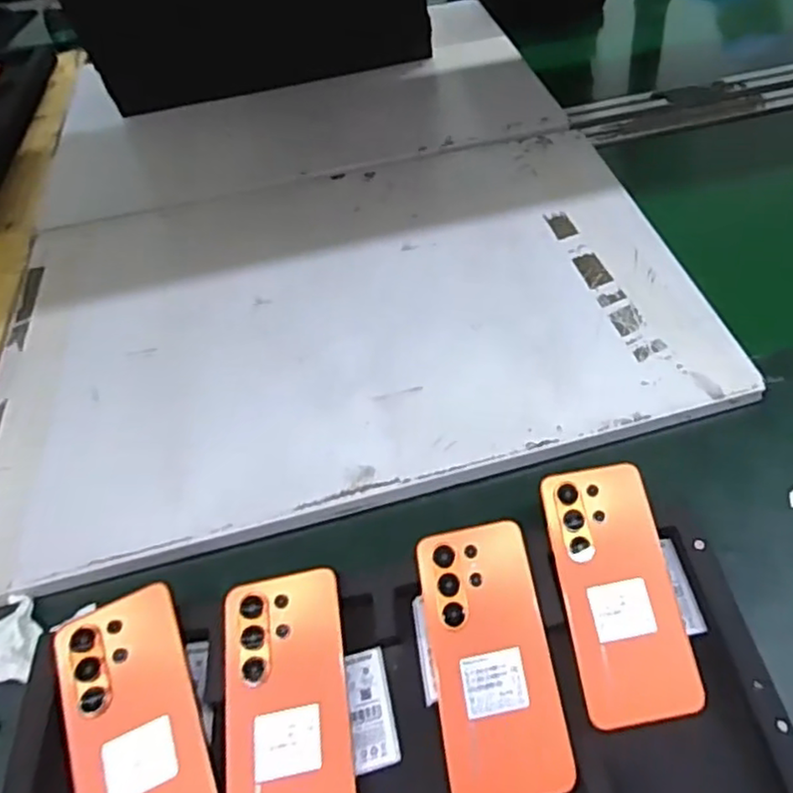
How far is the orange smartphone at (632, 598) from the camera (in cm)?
48.5
